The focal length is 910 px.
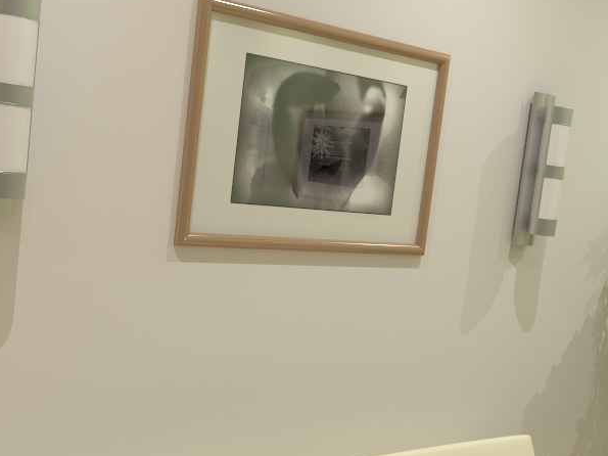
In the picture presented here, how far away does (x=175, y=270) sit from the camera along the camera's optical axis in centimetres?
258

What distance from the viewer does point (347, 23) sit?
2852 millimetres

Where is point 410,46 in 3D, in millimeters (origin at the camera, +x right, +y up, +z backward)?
(350, 595, -3000)

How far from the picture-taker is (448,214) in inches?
128

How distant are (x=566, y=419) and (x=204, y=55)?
7.69ft

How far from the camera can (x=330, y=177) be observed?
2.89 meters

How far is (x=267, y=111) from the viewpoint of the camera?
271cm

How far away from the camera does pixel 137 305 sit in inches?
99.3

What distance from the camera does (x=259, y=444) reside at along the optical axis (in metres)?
2.85

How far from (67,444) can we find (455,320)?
1.52 meters

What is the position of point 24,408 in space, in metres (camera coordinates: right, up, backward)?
(-0.73, -0.47, -2.36)

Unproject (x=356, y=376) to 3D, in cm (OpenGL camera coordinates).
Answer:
(18, -51, -307)

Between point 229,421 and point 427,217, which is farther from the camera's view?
point 427,217

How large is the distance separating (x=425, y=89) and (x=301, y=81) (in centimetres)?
53

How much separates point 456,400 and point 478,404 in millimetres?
136

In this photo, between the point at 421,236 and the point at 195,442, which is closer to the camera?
the point at 195,442

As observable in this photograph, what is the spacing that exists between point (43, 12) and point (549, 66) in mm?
1997

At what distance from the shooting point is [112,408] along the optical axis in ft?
8.26

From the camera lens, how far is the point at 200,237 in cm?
259

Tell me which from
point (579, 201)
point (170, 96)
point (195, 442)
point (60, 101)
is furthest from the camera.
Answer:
point (579, 201)

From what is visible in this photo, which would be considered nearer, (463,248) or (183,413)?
(183,413)

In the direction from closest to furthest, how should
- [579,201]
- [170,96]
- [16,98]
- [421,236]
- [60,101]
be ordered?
1. [16,98]
2. [60,101]
3. [170,96]
4. [421,236]
5. [579,201]

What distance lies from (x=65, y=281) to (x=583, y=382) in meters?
2.46
